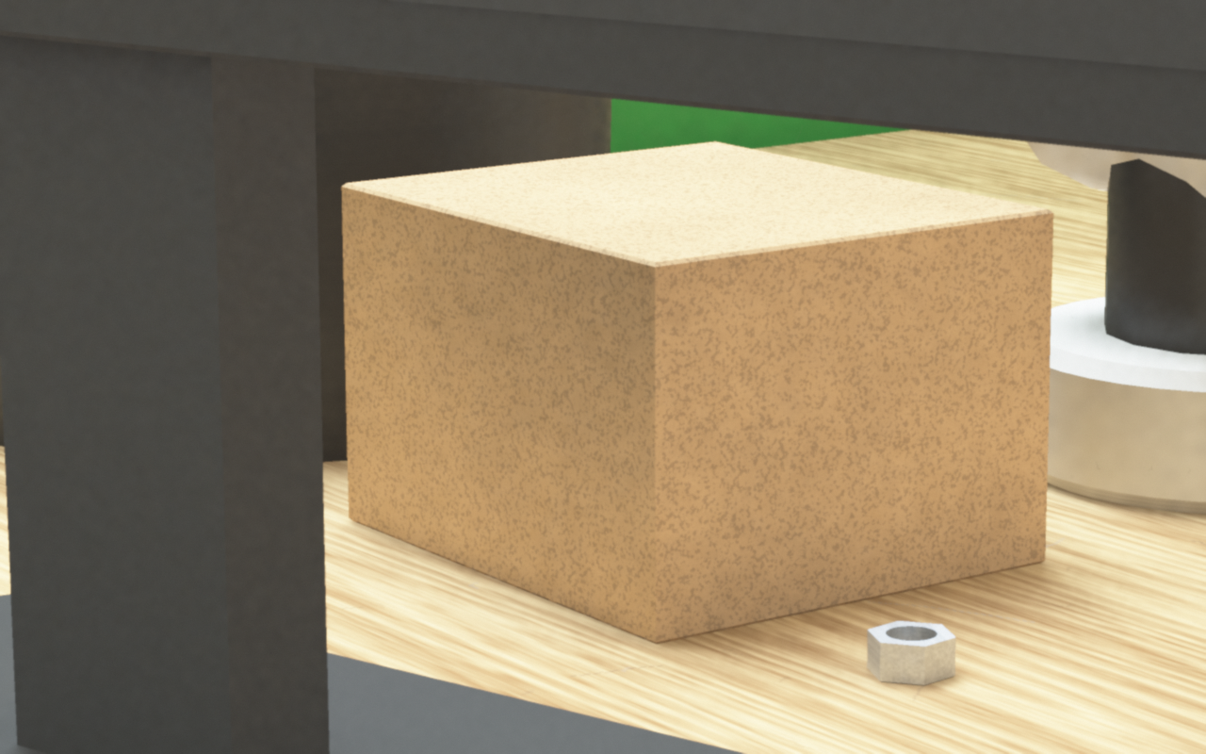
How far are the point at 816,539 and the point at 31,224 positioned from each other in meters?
0.213

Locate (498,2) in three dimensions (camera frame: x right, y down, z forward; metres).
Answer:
(-0.016, -0.056, 0.521)

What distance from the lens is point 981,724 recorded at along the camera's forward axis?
0.677m

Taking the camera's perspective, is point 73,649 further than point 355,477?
No

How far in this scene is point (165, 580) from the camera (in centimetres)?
60.4

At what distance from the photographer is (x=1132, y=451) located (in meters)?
0.834

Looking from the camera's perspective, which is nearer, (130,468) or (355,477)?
(130,468)

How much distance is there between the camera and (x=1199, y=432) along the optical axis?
82.5 centimetres

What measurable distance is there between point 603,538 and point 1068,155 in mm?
199

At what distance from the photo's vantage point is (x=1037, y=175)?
133.0cm

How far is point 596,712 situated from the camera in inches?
27.00

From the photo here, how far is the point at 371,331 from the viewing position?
81.0cm

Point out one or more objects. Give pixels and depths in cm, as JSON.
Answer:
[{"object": "box", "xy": [698, 381], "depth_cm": 72.3}]

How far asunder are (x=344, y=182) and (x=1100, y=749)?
291mm

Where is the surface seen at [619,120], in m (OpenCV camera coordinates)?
(0.006, -0.101, 1.356)

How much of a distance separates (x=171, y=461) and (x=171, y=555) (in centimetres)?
1.7

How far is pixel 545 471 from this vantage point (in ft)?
2.480

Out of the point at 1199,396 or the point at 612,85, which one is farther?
the point at 1199,396
